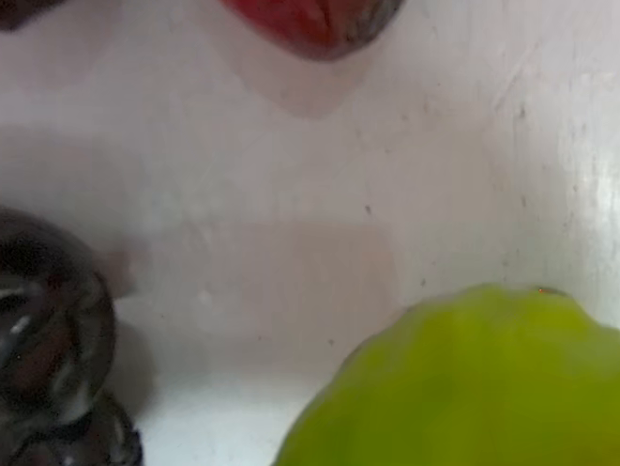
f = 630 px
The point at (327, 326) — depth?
11.8cm
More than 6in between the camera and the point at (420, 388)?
No
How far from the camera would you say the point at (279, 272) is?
11.4cm
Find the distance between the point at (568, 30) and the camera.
9.2cm
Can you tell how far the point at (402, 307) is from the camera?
11.5cm
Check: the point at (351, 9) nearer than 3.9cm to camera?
No
